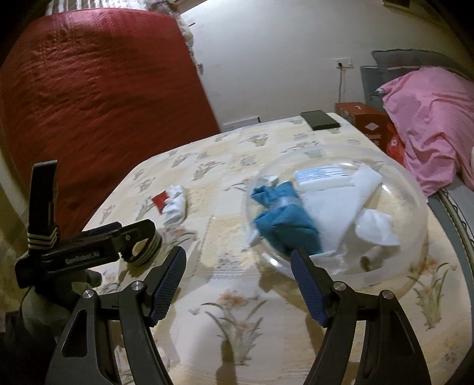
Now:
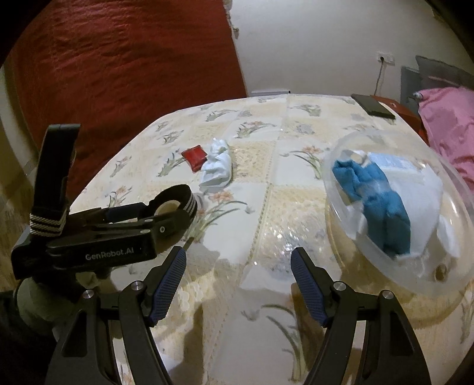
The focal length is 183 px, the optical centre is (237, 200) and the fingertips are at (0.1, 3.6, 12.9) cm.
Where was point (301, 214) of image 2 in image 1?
[232, 236]
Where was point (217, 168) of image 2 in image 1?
[173, 209]
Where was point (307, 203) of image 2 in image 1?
[238, 226]
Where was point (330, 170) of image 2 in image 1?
[248, 198]
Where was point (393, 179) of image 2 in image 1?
[308, 191]
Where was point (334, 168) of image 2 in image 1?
[253, 195]
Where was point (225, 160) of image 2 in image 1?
[180, 202]
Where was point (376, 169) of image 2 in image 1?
[284, 188]
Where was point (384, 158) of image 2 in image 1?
[307, 173]
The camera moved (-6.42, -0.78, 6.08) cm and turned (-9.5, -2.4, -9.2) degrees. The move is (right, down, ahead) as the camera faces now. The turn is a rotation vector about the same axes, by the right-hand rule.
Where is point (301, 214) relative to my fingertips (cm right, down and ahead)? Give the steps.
Match in image 1: (232, 236)
Lens distortion: small
With the camera's turn undone = (232, 236) rotated by (9.5, 2.4, 9.2) degrees = (236, 205)
Shift in x = 236 - 301 = -65 px
Pixels from centre = 236 - 237 = -1 px
Depth = (focal length × move right - pixels from centre × move ahead) / shift = (183 × (-6.42) - (-1) × 6.08) / (-65) = (-1174.86 - (-6.08)) / (-65) = -1168.78 / (-65) = 18.0 cm
Right of the camera ≈ 6.6 cm
Down from the camera ≈ 1.4 cm
Offset = (right, down, depth) - fingertips = (6.6, 1.4, 18.0) - (0.1, 3.6, 12.9) = (6.5, -2.2, 5.1) cm
If I closed now, would that point be between the fingertips? no
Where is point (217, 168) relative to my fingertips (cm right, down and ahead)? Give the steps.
Match in image 1: (173, 209)
Lens distortion: too large to triangulate
Depth ≈ 22.2 cm
Right of the camera = (x - centre x) × depth / focal length = (217 - 237) × 22.2 / 183 = -2.4 cm
Down from the camera = (y - centre y) × depth / focal length = (168 - 200) × 22.2 / 183 = -3.9 cm
Offset = (right, down, depth) - fingertips = (-2.4, -3.9, 22.2) - (0.1, 3.6, 12.9) = (-2.5, -7.5, 9.3) cm
If I closed now, would that point be between the fingertips? no
